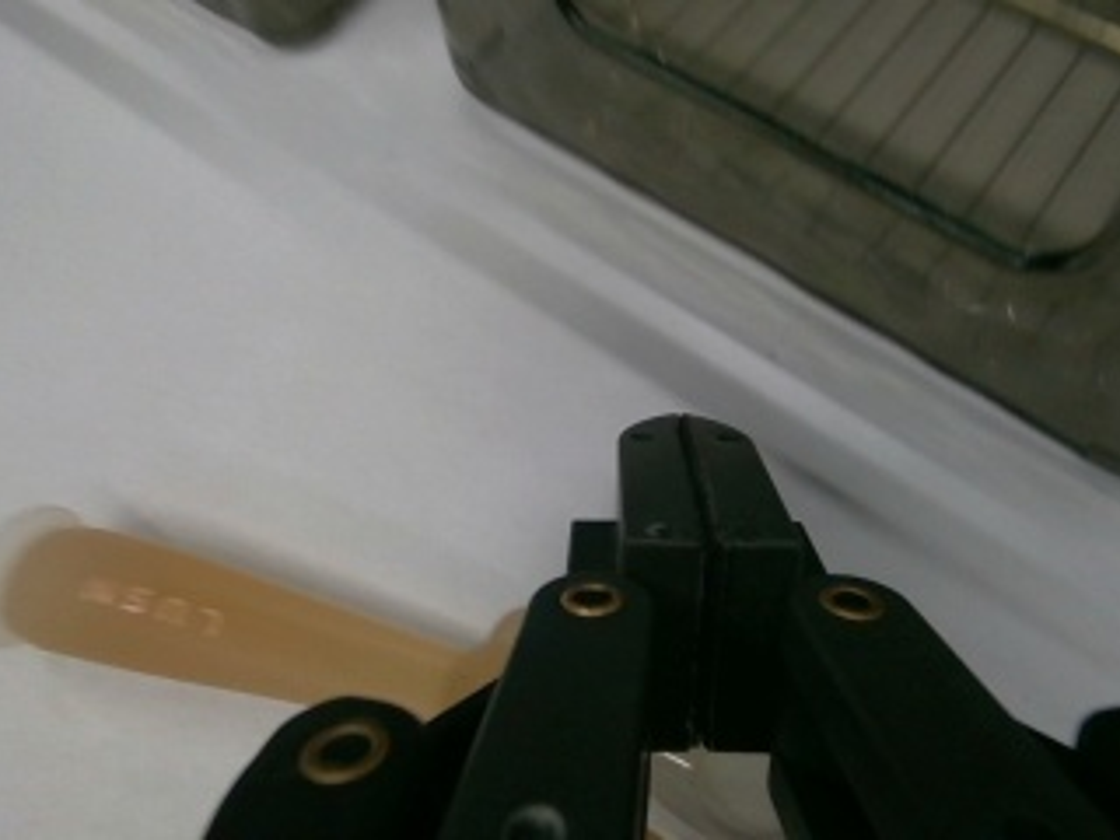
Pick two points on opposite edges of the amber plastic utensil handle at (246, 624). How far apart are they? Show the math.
Physical span ≈ 1.6 cm
Edge pixels: (234, 689), (257, 575)
Span in the image = √((257 − 234)² + (689 − 575)²) = 116 px
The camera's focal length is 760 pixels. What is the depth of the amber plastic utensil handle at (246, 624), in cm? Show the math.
Depth = focal length × physical span ÷ span in the image = 760 × 1.6 ÷ 116 = 10.5 cm
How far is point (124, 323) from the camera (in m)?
0.140
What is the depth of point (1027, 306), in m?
0.102
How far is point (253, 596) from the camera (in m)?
0.108
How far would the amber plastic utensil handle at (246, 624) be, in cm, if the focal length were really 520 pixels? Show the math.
Depth = focal length × physical span ÷ span in the image = 520 × 1.6 ÷ 116 = 7.2 cm
